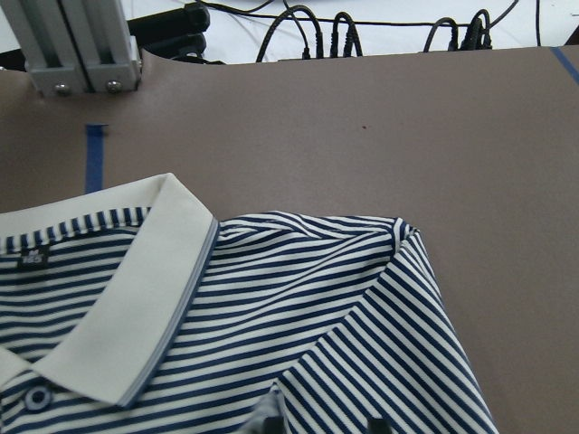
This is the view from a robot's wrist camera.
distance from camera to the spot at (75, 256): 0.227 m
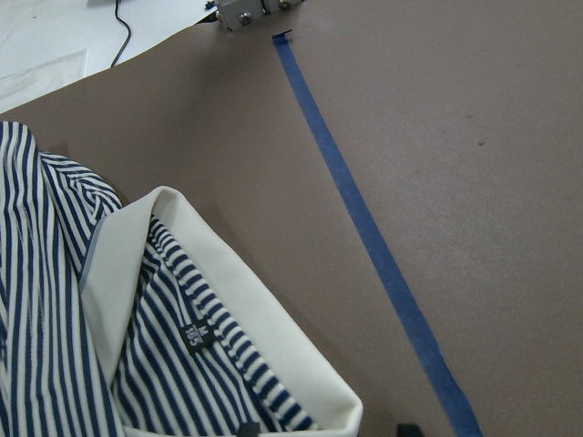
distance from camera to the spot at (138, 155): 0.288 m
